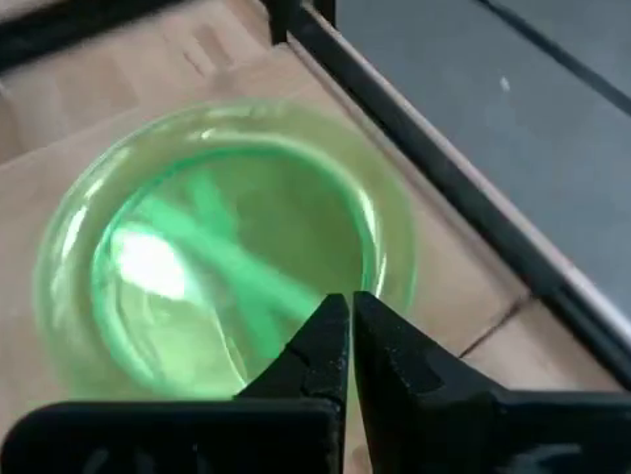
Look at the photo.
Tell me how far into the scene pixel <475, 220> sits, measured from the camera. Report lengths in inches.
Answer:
Around 7.2 inches
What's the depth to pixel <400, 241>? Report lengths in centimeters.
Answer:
Around 17.8 centimeters
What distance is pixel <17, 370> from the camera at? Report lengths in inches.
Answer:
Around 6.4 inches
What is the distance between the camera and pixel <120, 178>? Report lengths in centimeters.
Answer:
Around 19.0 centimeters
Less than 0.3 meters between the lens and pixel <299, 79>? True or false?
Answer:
True
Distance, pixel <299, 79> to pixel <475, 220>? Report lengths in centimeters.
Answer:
Around 11.4 centimeters
